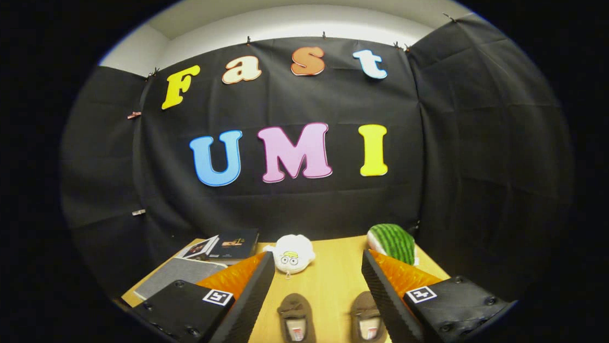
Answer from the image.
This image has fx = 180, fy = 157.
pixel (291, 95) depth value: 867 millimetres
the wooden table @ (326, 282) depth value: 467 millimetres
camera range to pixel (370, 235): 579 millimetres
